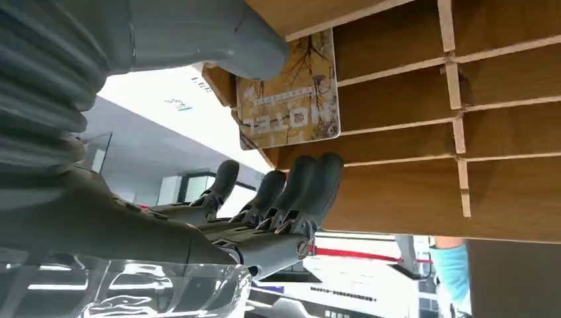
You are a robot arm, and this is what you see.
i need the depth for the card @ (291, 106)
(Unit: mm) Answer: ~133 mm.
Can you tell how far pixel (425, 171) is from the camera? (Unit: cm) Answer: ~18.7 cm.
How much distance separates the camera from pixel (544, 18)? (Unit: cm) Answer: ~9.0 cm.
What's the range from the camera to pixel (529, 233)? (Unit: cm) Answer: ~14.8 cm.
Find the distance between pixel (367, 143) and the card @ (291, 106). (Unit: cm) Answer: ~5.2 cm.
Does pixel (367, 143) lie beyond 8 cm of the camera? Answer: Yes.
